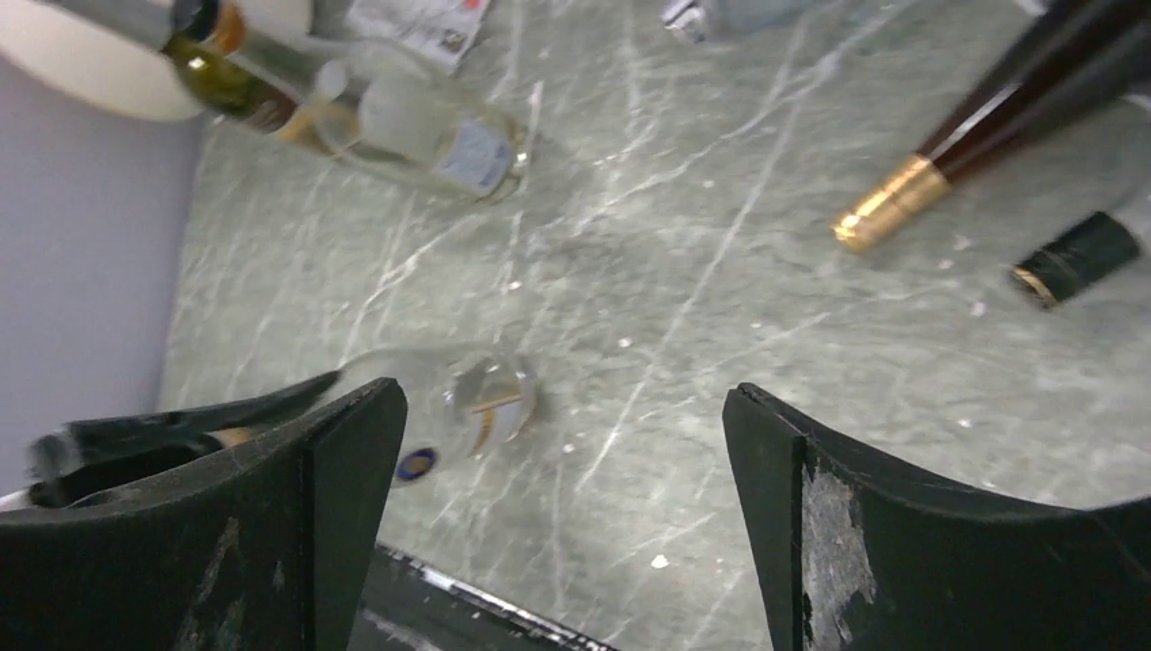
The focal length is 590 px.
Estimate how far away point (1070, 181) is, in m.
0.327
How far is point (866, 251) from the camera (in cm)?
37.2
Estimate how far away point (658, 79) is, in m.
0.450
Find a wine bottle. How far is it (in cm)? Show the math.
Pixel: (1105, 243)
Edge pixels: (1077, 224), (1107, 275)
Span in pixels = sqrt((1107 - 1077)^2 + (275 - 224)^2) = 59 px
Actual span ≈ 2.8 cm
Depth = focal length * actual span / span in pixels = 590 * 2.8 / 59 = 28.0 cm
